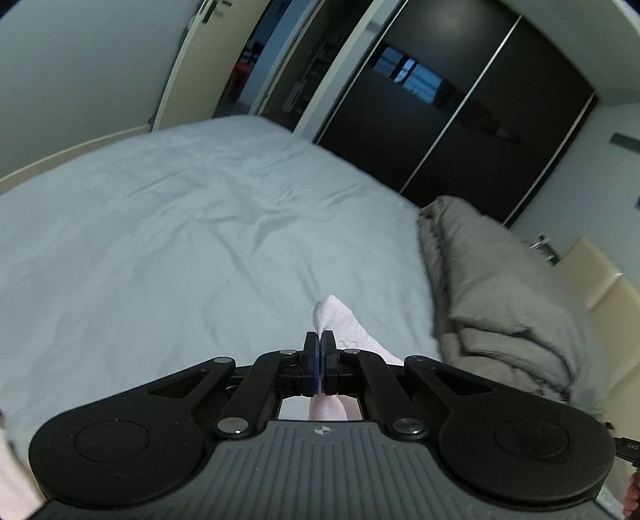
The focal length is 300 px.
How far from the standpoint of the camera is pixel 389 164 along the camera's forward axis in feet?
6.973

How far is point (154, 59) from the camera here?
3.686ft

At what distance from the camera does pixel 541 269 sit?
88.8 cm

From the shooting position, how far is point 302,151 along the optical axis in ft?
3.770

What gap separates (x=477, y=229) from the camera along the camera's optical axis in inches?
36.14

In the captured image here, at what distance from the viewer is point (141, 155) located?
569mm

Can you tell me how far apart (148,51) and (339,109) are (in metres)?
1.404

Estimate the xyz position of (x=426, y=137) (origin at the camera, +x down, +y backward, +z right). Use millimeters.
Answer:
(-959, -1970, 764)

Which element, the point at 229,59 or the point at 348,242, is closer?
the point at 348,242

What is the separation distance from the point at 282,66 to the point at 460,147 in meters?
2.127

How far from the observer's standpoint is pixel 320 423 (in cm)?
6.2

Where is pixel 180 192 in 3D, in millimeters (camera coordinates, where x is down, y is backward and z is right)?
(-153, -545, -289)

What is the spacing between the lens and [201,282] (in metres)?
0.412

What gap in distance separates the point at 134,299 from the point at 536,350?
81.8 centimetres

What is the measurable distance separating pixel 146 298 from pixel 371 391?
0.359 meters

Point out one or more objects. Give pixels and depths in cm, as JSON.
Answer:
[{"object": "light blue sheet", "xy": [180, 224], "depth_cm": 47.7}]

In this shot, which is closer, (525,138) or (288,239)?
(288,239)

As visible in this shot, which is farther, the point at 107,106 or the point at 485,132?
the point at 485,132
